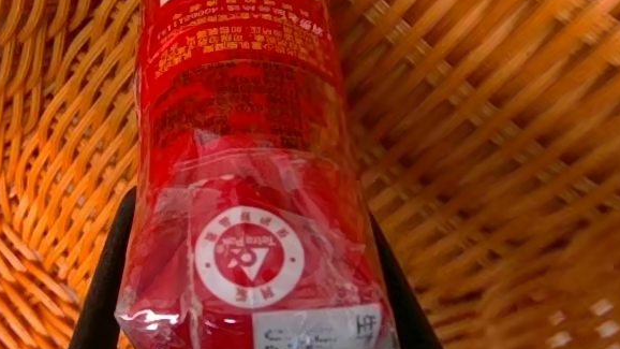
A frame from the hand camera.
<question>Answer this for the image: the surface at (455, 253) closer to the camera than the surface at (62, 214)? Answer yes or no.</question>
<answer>Yes.</answer>
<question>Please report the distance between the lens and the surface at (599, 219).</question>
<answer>156 millimetres.</answer>
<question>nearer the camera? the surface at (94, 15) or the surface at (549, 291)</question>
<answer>The surface at (549, 291).</answer>
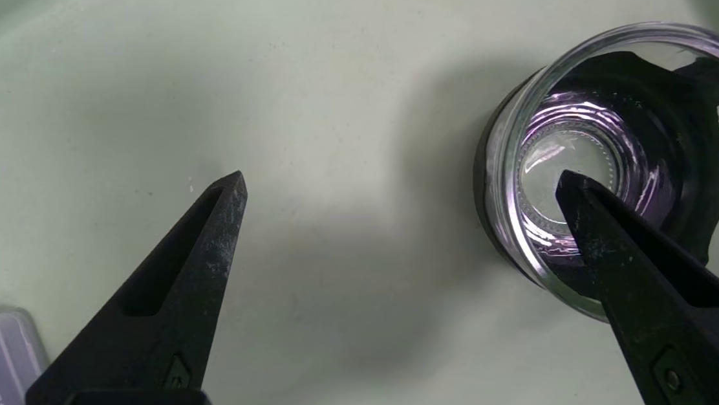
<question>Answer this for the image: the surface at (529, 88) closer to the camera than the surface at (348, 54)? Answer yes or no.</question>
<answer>Yes.</answer>
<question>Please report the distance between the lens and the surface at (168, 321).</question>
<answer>74 millimetres.</answer>
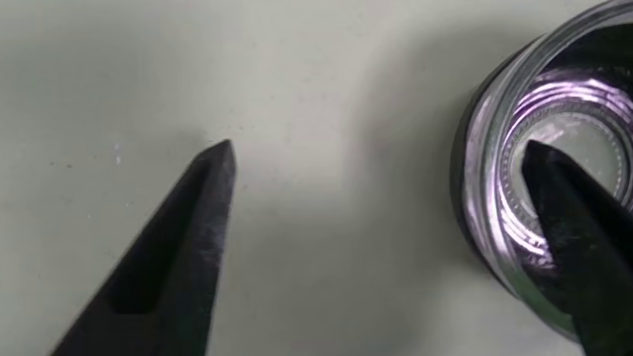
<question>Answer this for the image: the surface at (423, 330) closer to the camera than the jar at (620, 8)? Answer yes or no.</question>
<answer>No.</answer>
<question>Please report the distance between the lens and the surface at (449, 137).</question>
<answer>148 millimetres.</answer>
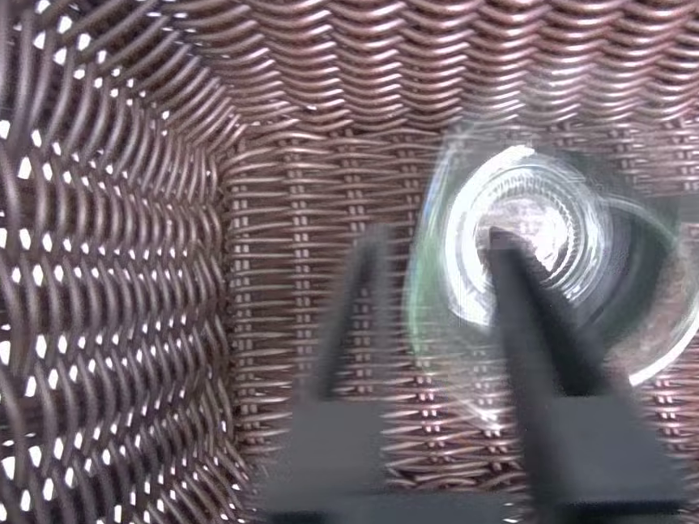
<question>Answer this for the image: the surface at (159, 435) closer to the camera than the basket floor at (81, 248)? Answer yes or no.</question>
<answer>No.</answer>
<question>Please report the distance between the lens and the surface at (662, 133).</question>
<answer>187 millimetres.</answer>
